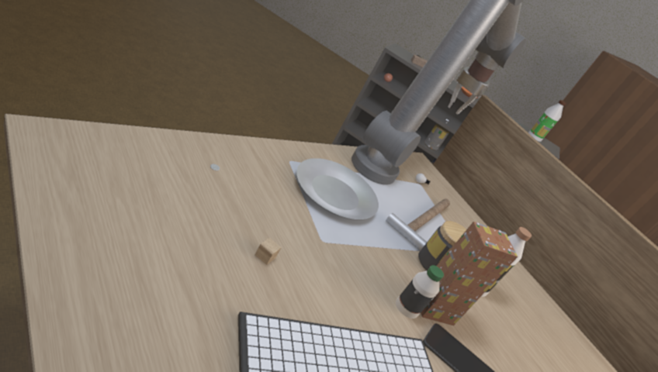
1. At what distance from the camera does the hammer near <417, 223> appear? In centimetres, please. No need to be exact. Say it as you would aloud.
one hundred twenty-three centimetres
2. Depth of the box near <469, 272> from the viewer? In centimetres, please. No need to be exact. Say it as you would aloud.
ninety-three centimetres
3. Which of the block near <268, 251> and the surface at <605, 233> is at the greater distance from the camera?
the surface at <605, 233>
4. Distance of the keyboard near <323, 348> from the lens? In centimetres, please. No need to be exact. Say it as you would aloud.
eighty-one centimetres
